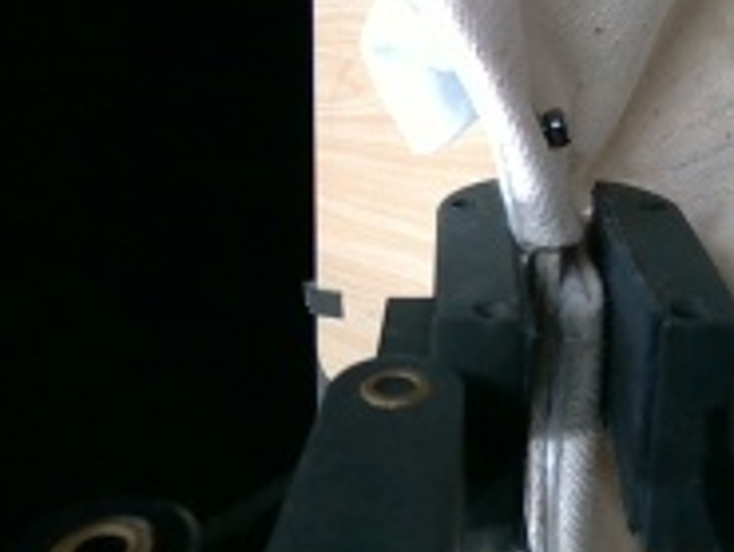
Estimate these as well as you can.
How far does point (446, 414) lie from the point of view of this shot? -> That's 72 millimetres.
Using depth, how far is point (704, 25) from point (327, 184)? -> Estimated: 518 millimetres.
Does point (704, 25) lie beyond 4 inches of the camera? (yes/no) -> Yes
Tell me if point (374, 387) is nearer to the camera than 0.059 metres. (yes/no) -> No
